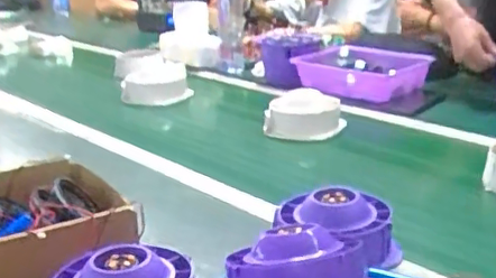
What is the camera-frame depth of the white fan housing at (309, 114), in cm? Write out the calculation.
Edges: (263, 121), (346, 121)
Actual size across the view ≈ 16.2 cm
Size in the image = 346 − 263 = 83 px
Focal length ≈ 650 px
Distance = focal length × actual size ÷ size in the image = 650 × 16.2 ÷ 83 = 126.9 cm
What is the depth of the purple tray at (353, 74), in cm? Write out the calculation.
Edges: (290, 59), (427, 77)
Actual size across the view ≈ 32.8 cm
Size in the image = √((427 − 290)² + (77 − 59)²) = 138 px
Distance = focal length × actual size ÷ size in the image = 650 × 32.8 ÷ 138 = 154.5 cm
